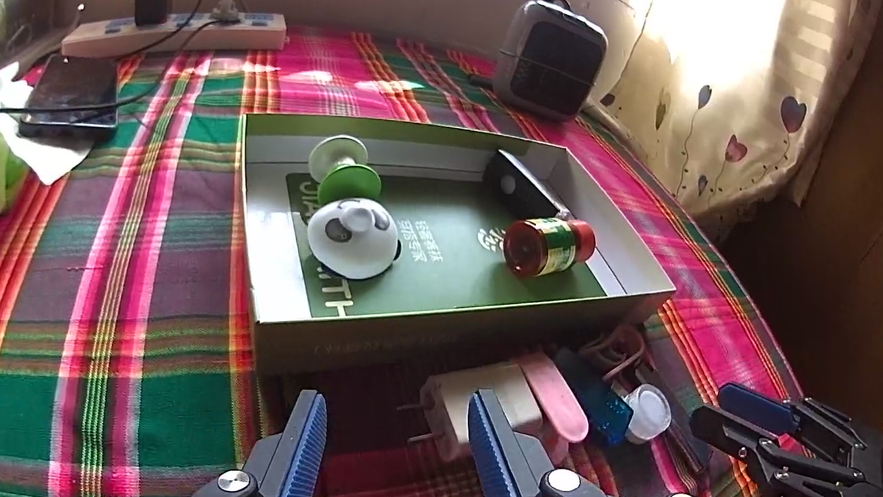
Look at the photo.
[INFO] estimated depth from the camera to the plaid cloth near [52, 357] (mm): 127
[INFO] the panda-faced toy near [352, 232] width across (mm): 42
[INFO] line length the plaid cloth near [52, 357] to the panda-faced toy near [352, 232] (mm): 146
